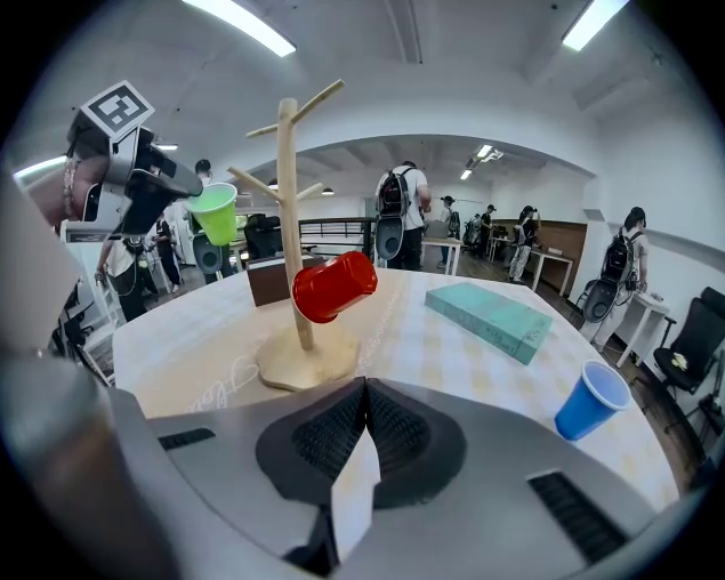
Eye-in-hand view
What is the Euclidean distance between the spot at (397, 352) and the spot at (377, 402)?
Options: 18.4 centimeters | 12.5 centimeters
18.4 centimeters
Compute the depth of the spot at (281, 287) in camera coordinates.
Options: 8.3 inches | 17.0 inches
17.0 inches
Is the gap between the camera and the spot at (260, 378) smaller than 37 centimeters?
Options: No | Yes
Yes
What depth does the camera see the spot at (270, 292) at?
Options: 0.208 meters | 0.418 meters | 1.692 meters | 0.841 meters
0.418 meters
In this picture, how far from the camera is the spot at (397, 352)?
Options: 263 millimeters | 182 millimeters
263 millimeters
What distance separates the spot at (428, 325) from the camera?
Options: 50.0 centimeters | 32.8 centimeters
32.8 centimeters
